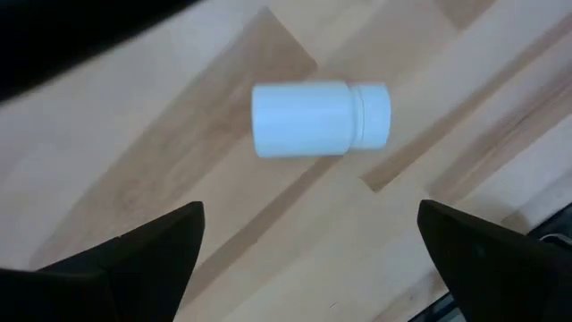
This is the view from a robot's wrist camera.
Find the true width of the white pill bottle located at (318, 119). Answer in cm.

My estimate is 3.9 cm.

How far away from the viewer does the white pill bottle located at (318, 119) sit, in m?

Approximately 0.150 m.

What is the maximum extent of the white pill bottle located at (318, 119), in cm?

It's about 7.2 cm long.

